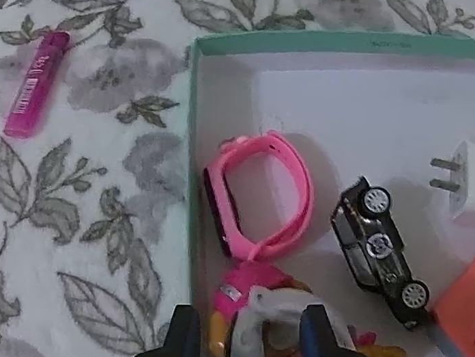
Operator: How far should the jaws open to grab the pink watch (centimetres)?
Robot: 5 centimetres.
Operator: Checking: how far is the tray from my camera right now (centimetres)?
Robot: 24 centimetres.
